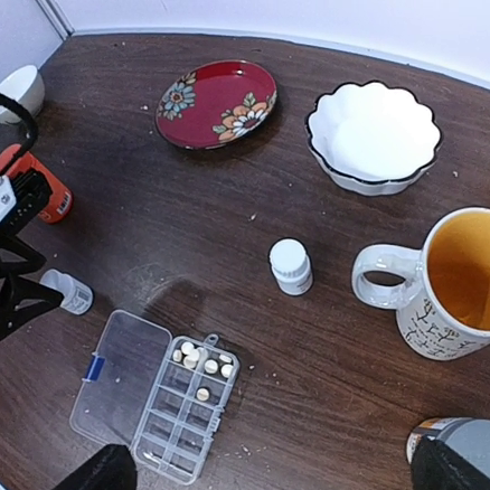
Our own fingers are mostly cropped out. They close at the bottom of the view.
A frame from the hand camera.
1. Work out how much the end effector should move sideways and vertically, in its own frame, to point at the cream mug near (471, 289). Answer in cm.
right: 17.9; down: 5.6
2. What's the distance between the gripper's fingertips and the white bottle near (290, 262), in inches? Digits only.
8.6
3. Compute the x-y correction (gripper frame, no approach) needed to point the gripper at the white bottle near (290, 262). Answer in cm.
right: 1.6; down: 3.3
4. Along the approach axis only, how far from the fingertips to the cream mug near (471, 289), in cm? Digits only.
20.8
